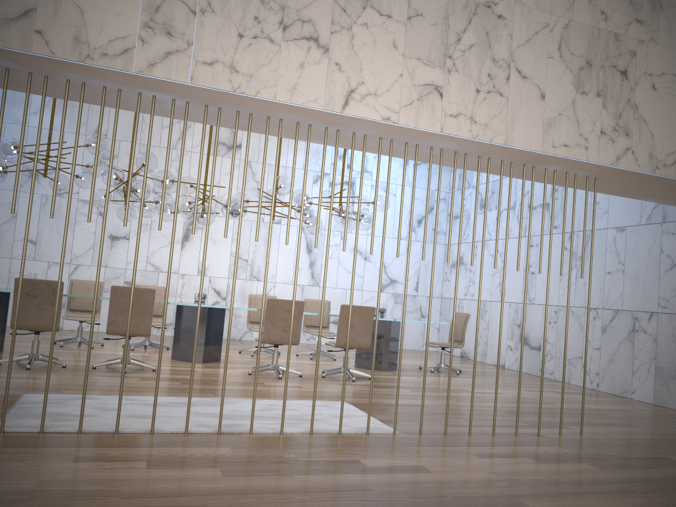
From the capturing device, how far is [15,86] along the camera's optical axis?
178 inches

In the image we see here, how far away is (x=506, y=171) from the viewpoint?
19.4ft

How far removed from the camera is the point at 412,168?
44.6 feet

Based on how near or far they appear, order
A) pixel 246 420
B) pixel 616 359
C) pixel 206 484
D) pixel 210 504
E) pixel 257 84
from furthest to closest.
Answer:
pixel 616 359 → pixel 246 420 → pixel 257 84 → pixel 206 484 → pixel 210 504

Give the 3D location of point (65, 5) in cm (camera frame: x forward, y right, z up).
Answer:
(387, -180, 164)

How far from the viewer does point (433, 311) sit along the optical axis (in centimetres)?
1365

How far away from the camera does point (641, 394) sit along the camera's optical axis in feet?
26.9

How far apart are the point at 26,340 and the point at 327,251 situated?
21.3 feet

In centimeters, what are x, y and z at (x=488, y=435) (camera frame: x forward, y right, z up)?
(514, 133, -160)

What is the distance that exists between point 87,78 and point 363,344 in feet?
16.0

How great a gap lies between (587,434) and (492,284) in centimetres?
639

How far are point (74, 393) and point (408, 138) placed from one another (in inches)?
150

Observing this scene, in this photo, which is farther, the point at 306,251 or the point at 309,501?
the point at 306,251

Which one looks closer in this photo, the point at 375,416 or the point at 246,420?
the point at 246,420

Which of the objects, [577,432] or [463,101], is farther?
[577,432]

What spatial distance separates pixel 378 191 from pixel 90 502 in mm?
10979

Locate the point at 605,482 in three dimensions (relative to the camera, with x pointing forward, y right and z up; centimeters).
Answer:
(400, 183, -156)

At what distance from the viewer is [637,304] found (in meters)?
8.41

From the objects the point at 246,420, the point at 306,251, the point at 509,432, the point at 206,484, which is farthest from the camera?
the point at 306,251

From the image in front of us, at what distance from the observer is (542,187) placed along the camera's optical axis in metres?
10.7

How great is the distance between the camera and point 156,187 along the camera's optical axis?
11.7m

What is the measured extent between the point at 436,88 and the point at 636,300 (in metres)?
5.46

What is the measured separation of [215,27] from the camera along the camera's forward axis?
13.8 ft
